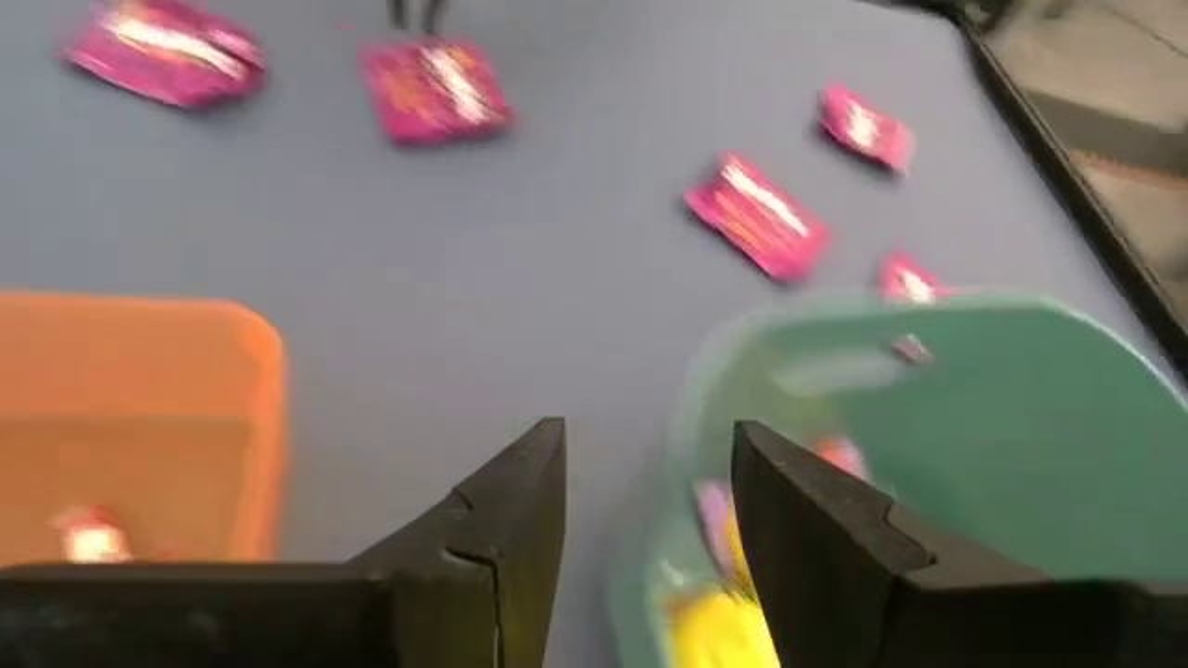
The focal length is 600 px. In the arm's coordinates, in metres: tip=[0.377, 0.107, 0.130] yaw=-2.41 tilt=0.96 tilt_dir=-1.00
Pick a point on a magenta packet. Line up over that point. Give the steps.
Magenta packet: at (431, 82)
Going straight down, the gripper lands at: (546, 587)
Gap right in the picture ≈ -0.081 m
Gap up in the picture ≈ 0.262 m
Picture right, in the arm's axes = (cos(yaw), sin(yaw)) = (cos(-2.41), sin(-2.41)) = (-0.744, -0.668)
Picture up, in the arm's axes = (-sin(yaw), cos(yaw)) = (0.668, -0.744)
Move = gap right × picture right + gap up × picture up = -0.081 × (-0.744, -0.668) + 0.262 × (0.668, -0.744) = (0.235, -0.141) m
Goal = tip + move = (0.377, 0.107) + (0.235, -0.141) = (0.612, -0.034) m
Length of the move = √(0.235² + (-0.141)²) = 0.274 m
Lined up to begin with (within 0.02 m)? 0.274 ≥ 0.02, so no
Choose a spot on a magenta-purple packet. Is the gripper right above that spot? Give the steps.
Magenta-purple packet: at (158, 47)
Going straight down, the gripper lands at: (546, 587)
Gap right in the picture ≈ -0.210 m
Gap up in the picture ≈ 0.237 m
Picture right, in the arm's axes = (cos(yaw), sin(yaw)) = (cos(-2.41), sin(-2.41)) = (-0.744, -0.668)
Picture up, in the arm's axes = (-sin(yaw), cos(yaw)) = (0.668, -0.744)
Move = gap right × picture right + gap up × picture up = -0.210 × (-0.744, -0.668) + 0.237 × (0.668, -0.744) = (0.315, -0.036) m
Goal = tip + move = (0.377, 0.107) + (0.315, -0.036) = (0.692, 0.071) m
Length of the move = √(0.315² + (-0.036)²) = 0.317 m
Lined up (within 0.02 m)? 0.317 ≥ 0.02, so no
